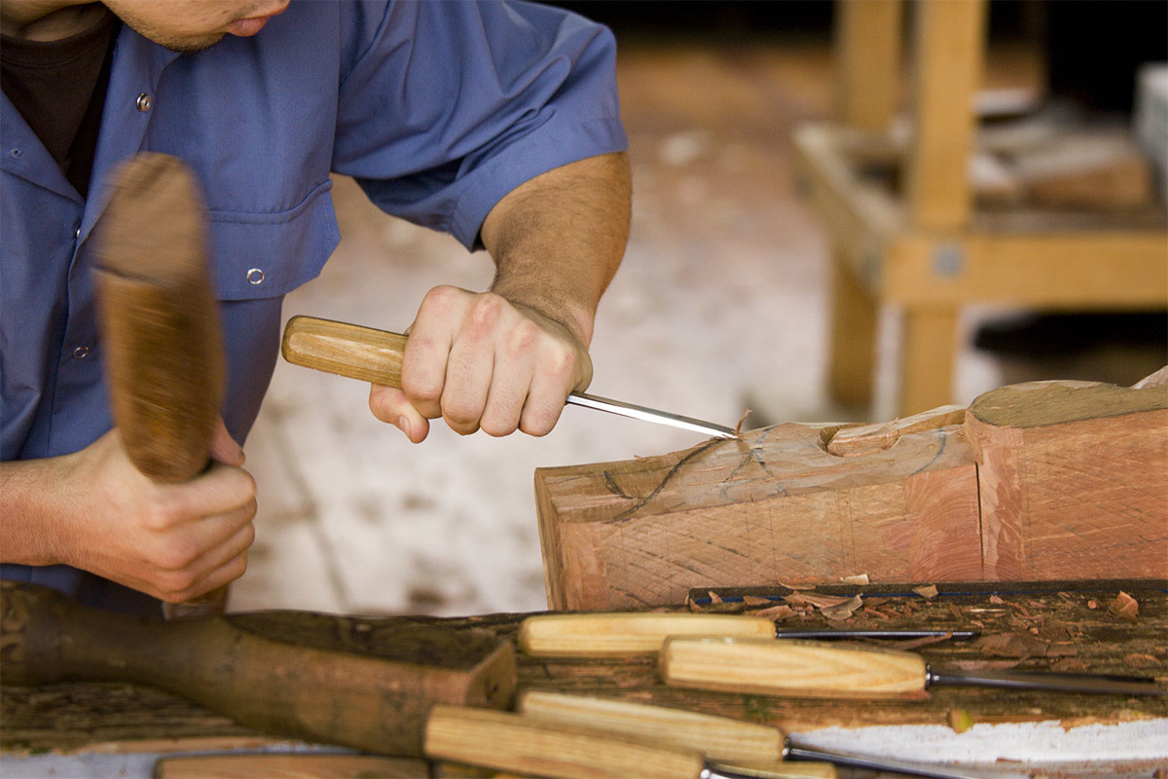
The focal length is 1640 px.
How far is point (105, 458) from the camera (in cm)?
105.9
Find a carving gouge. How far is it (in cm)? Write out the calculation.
Location: (659, 630)
Opposite edges: (519, 633), (974, 633)
Size in the image = 974 - 519 = 455 px
Real size: about 26.8 cm
Depth = focal length * real size / size in the image = 1640 * 26.8 / 455 = 96.6 cm
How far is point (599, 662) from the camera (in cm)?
96.2
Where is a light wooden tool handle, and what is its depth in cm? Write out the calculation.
Location: (659, 725)
Opposite edges: (521, 700), (781, 747)
Size in the image = sqrt((781 - 521)^2 + (747 - 700)^2) = 264 px
Real size: about 14.3 cm
Depth = focal length * real size / size in the image = 1640 * 14.3 / 264 = 88.8 cm
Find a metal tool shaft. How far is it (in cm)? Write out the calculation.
Location: (650, 415)
Opposite edges: (567, 396), (737, 435)
Size in the image = sqrt((737 - 567)^2 + (435 - 396)^2) = 174 px
Real size: about 12.4 cm
Depth = focal length * real size / size in the image = 1640 * 12.4 / 174 = 116.9 cm
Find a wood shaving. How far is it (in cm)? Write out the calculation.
Location: (817, 599)
Opposite edges: (784, 599), (857, 597)
Size in the image = sqrt((857 - 784)^2 + (599 - 597)^2) = 73 px
Real size: about 4.6 cm
Depth = focal length * real size / size in the image = 1640 * 4.6 / 73 = 103.3 cm
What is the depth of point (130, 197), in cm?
82.7
